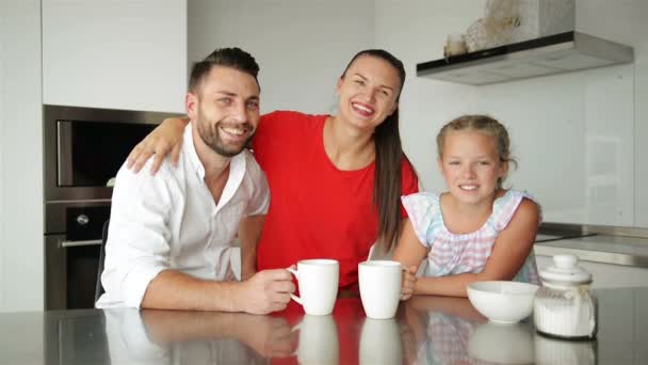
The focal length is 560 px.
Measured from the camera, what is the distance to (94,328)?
89 centimetres

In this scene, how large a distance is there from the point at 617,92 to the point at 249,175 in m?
1.86

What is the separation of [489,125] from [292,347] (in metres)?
0.90

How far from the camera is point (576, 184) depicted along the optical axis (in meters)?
2.71

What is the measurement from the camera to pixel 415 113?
357 centimetres

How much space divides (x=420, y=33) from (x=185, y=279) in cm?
284

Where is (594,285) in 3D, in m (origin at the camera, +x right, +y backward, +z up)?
(1.05, -2.15, -0.40)

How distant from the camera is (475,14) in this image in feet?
10.3

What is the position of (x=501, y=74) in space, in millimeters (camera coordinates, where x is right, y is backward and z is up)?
(898, -2818, 548)

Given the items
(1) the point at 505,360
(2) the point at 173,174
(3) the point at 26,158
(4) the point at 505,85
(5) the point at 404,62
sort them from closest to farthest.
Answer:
1. (1) the point at 505,360
2. (2) the point at 173,174
3. (3) the point at 26,158
4. (4) the point at 505,85
5. (5) the point at 404,62

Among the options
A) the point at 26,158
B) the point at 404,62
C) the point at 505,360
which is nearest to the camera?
the point at 505,360

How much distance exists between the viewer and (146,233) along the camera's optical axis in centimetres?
118

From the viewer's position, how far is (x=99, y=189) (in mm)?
2621

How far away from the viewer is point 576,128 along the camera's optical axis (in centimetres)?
270

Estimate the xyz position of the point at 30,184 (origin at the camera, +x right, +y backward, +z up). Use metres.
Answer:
(-1.28, -2.43, -0.01)

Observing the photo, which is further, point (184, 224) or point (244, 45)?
point (244, 45)

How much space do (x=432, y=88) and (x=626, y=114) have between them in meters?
1.19

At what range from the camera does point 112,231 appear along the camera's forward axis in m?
1.22

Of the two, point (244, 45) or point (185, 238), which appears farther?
point (244, 45)

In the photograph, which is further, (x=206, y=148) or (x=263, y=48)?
(x=263, y=48)

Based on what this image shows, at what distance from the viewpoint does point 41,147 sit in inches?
96.5

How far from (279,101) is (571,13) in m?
1.76

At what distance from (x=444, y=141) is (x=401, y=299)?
0.52 metres
